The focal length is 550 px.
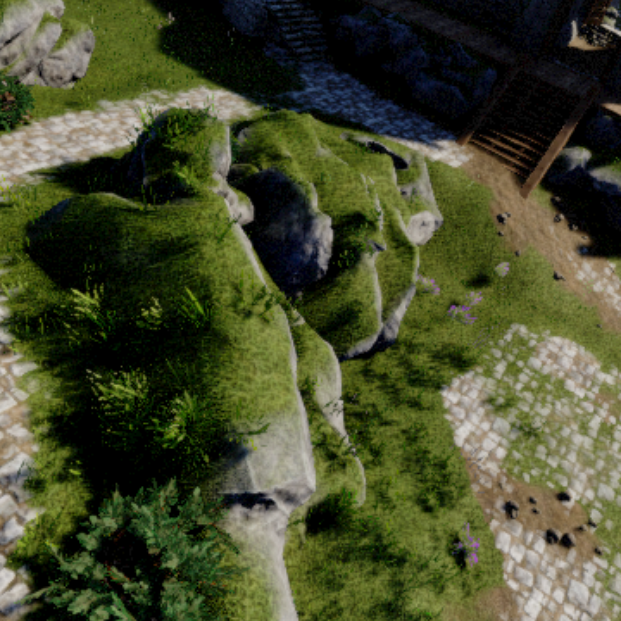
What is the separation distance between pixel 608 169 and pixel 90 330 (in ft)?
59.1

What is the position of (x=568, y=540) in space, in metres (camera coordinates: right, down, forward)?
(5.52, 4.91, 11.45)

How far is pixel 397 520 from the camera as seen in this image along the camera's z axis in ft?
35.4

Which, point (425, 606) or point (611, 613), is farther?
point (611, 613)

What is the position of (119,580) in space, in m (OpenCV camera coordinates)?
(-2.27, 3.25, 6.88)

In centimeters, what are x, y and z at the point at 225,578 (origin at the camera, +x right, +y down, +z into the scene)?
(-105, 339, 712)

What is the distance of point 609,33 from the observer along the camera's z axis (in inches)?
1192

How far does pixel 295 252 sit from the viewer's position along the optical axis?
13.1m

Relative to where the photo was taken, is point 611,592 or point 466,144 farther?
point 466,144

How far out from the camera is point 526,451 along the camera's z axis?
1305 cm

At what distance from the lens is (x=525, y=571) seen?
1090cm

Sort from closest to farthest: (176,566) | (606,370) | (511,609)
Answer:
(176,566) < (511,609) < (606,370)

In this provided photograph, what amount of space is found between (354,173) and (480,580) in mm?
10492

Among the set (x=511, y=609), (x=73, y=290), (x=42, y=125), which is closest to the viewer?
(x=73, y=290)

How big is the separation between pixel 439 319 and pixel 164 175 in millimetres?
8435

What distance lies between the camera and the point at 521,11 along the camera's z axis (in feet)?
73.1

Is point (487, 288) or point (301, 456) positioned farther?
point (487, 288)

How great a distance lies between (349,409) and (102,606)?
7.17 m

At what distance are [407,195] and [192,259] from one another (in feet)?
30.2

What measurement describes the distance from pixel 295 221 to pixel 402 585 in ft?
26.4

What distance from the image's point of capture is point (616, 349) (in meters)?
16.1

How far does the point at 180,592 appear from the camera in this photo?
673 centimetres

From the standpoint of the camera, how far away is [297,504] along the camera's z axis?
906 centimetres
